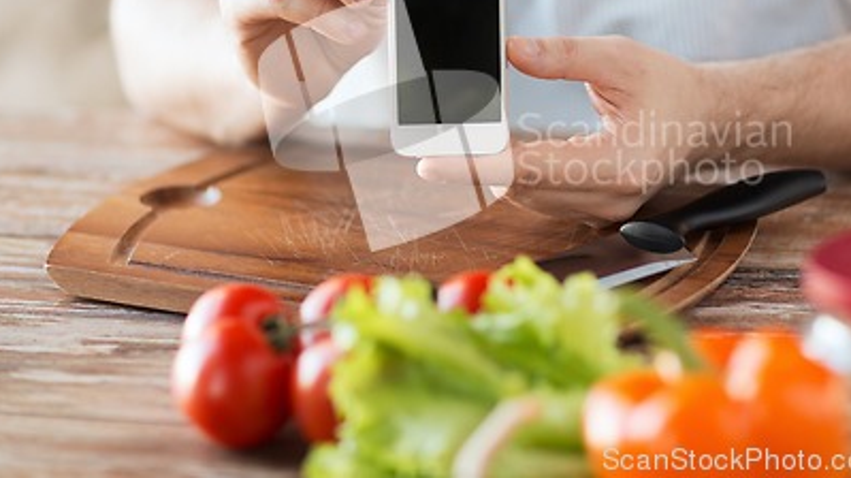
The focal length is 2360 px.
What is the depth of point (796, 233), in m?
1.302
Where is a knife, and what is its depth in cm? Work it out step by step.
Location: (683, 227)
Edge pixels: (555, 276), (822, 173)
Size in the image = √((822 − 555)² + (276 − 173)²) = 286 px
Actual size ≈ 14.7 cm
Distance from the camera = focal length × actual size / size in the image = 2360 × 14.7 / 286 = 121.3 cm
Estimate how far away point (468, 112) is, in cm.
121.8
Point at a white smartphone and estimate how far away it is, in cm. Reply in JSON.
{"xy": [446, 33], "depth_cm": 121.0}
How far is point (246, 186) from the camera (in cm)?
139.7
